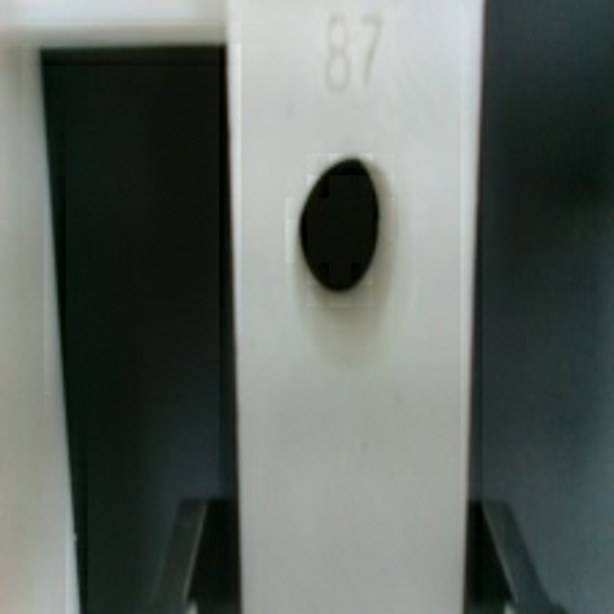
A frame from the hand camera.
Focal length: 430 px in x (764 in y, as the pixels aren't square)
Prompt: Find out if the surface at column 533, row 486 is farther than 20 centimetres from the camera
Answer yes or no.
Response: No

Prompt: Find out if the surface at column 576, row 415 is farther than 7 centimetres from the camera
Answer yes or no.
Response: Yes

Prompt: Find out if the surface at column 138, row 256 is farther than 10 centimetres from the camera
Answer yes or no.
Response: No

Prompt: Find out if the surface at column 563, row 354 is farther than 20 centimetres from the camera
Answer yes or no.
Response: No

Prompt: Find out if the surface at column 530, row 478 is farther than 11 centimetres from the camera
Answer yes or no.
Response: No

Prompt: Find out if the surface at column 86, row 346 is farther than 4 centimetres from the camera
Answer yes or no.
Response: Yes

